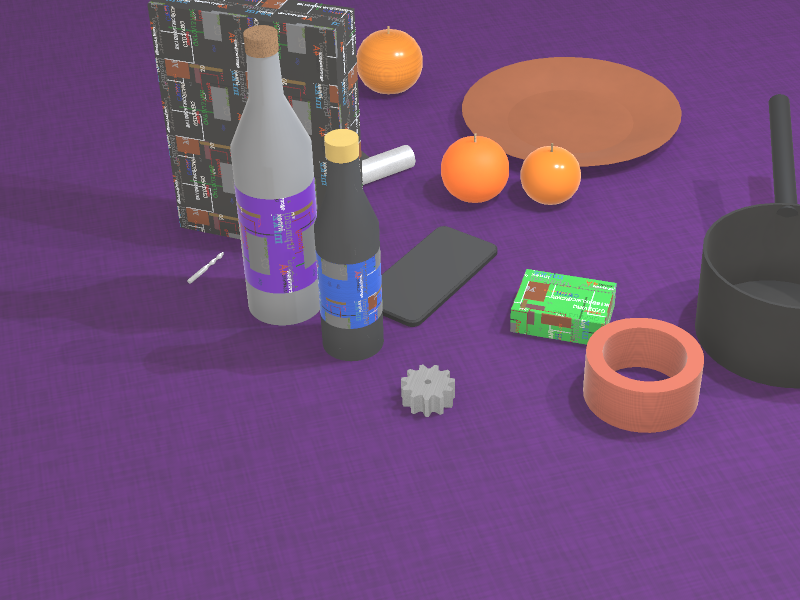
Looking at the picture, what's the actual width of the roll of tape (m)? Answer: About 0.10 m
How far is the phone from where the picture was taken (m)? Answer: About 1.41 m
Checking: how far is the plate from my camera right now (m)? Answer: About 1.68 m
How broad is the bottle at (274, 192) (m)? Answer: About 0.07 m
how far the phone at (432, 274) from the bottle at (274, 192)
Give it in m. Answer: About 0.22 m
